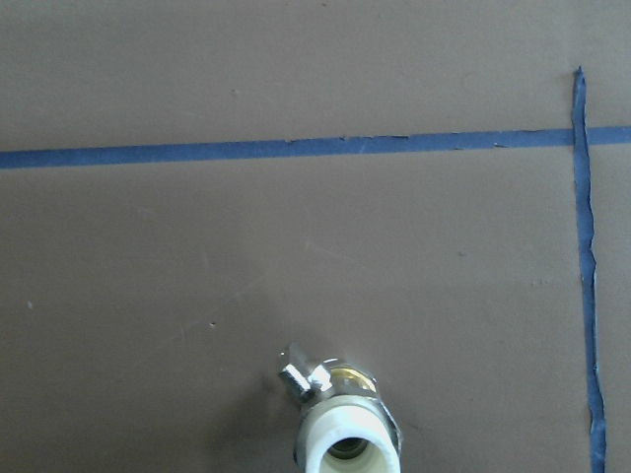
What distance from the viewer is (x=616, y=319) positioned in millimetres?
259

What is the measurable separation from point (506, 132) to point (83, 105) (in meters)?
0.240

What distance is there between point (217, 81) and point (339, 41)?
0.073 metres

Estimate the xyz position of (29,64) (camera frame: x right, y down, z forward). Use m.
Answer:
(-0.162, -0.099, 0.258)

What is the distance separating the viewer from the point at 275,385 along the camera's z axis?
25.5 centimetres

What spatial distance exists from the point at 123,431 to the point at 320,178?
17.7 cm

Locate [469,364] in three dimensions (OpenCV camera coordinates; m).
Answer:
(0.086, 0.070, 0.257)

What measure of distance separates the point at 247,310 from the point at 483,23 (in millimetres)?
213

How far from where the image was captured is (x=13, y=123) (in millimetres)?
256

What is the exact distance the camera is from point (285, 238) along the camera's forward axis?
0.258 meters

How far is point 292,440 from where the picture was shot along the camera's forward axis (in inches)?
10.03

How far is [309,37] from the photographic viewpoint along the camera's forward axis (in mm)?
262

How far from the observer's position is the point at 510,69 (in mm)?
263

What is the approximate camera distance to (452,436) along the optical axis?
25.5 centimetres

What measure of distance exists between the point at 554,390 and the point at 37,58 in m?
0.346

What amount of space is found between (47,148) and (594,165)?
30.9 cm

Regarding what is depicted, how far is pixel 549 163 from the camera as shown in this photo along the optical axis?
0.261m

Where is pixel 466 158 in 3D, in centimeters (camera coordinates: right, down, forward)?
(8.6, -4.6, 26.0)
